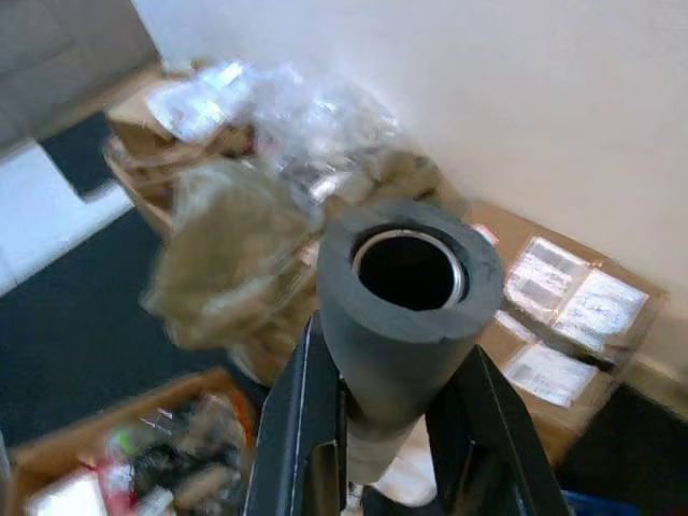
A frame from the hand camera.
Please compute the straight-line distance between the point at (391, 167) and the point at (128, 122).
Options: 0.674m | 0.412m
0.674m
Which one is less deep in the scene, the point at (317, 375) or the point at (529, 286)?
Options: the point at (529, 286) | the point at (317, 375)
the point at (317, 375)
Now determine: the point at (128, 122) or the point at (522, 254), which is farther from the camera?
Options: the point at (128, 122) | the point at (522, 254)
the point at (128, 122)
The point at (126, 169) nearer to the lens than the point at (391, 167)?
Options: No | Yes
No
If I'm looking through this camera, how far away is the point at (220, 224)?
Options: 2.854m | 1.197m | 1.848m | 0.775m
0.775m
